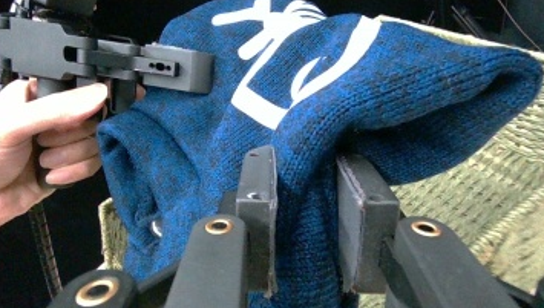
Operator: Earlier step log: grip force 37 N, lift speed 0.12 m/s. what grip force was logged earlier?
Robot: 37 N
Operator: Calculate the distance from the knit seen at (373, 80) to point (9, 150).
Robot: 21.9 cm
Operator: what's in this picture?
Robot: A gripper is holding a blue knit item with white markings over a woven basket, with a hand on another gripper-like device at the left.
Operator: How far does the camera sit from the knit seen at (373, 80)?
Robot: 8.3 cm
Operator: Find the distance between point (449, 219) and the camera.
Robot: 31.2 cm
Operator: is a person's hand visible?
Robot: Yes, on the left.
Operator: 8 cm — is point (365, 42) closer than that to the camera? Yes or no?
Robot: No
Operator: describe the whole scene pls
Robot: Dark gripper jaws at the bottom have hold of a blue knitted fabric item with white lettering or markings. A pale woven basket sits behind it against a dark background. On the left, a person's hand is holding a dark grey mechanical device that reaches toward the fabric.
